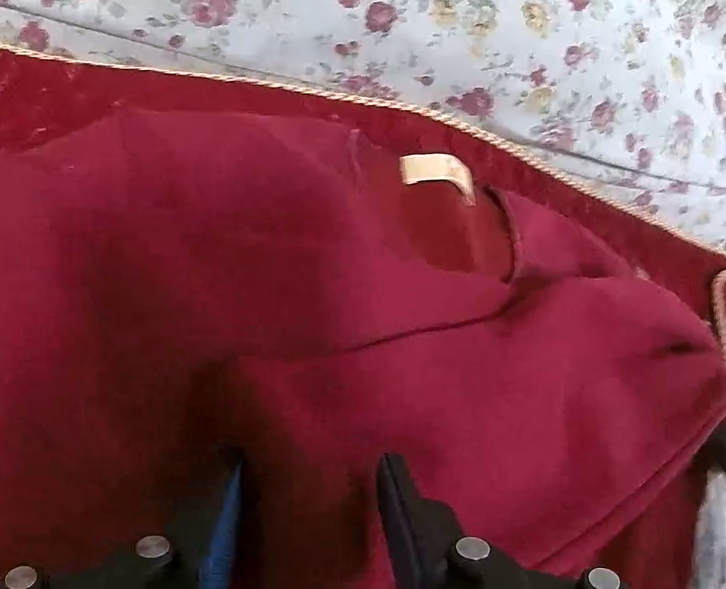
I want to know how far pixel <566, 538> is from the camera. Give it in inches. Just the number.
5.3

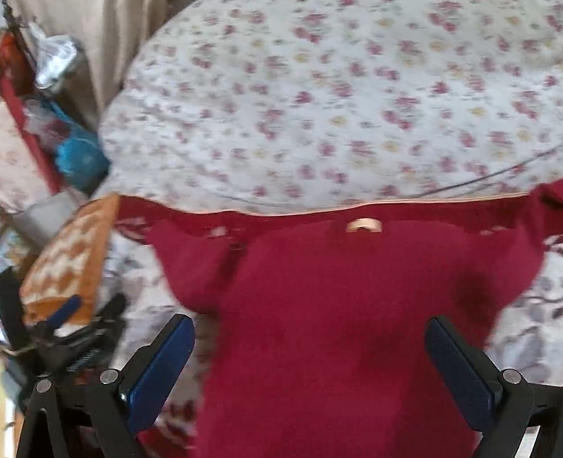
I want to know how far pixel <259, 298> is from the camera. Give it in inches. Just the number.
13.8

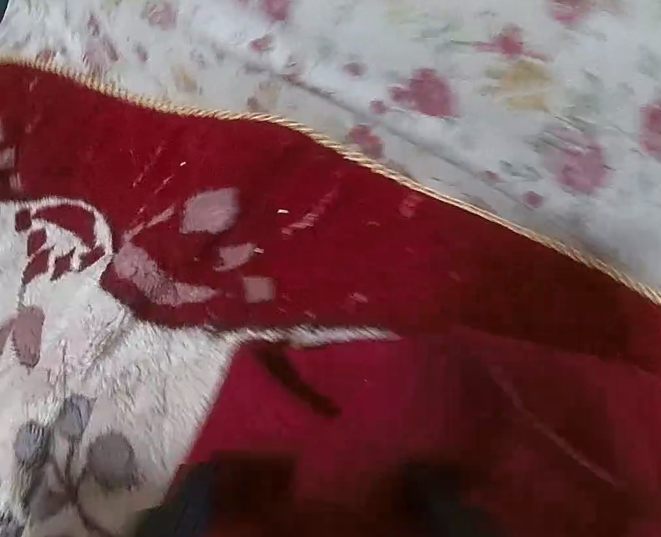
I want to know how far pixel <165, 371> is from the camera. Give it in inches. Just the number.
6.0

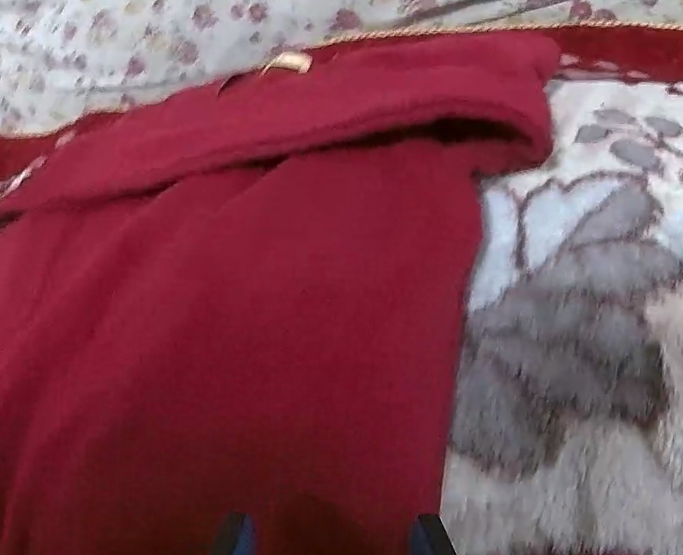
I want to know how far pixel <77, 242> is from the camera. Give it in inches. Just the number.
10.4

